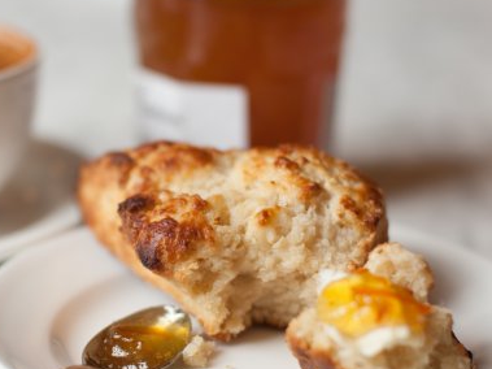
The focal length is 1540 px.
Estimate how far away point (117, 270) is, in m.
0.48
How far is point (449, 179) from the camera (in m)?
0.59
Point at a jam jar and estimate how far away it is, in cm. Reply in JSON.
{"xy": [238, 21], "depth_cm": 53.8}
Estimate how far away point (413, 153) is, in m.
0.63
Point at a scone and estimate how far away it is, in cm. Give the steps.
Position in the image: (231, 225)
Edges: (81, 207), (384, 238)
Size in pixels = sqrt((384 - 81)**2 + (238 - 207)**2) = 305 px
Actual size ~ 8.9 cm
Depth = focal length * actual size / size in pixels = 1540 * 8.9 / 305 = 44.9 cm
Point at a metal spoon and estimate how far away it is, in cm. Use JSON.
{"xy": [99, 357], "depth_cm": 42.7}
